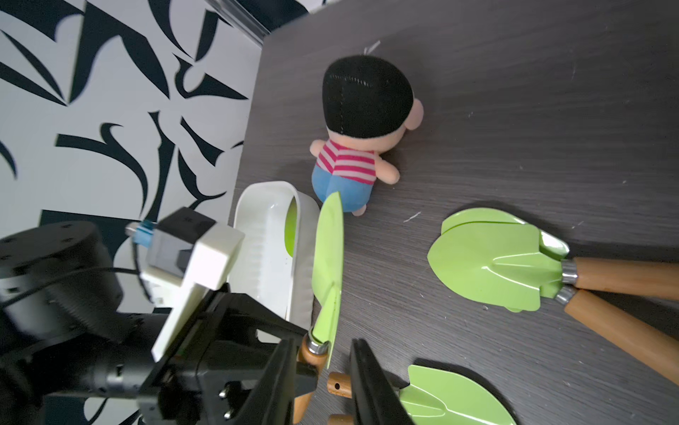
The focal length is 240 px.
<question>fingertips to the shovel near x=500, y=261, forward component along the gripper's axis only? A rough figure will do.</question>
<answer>roughly 12 cm</answer>
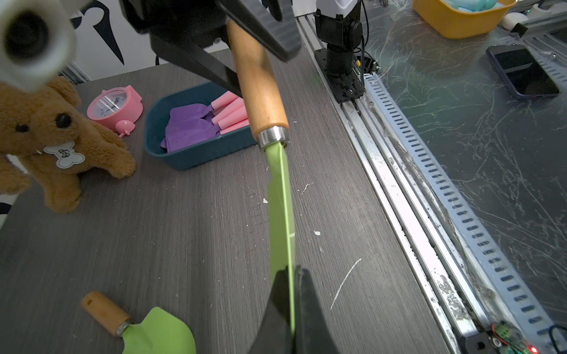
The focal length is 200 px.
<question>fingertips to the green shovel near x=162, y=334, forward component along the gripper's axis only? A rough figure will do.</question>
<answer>roughly 8 cm</answer>
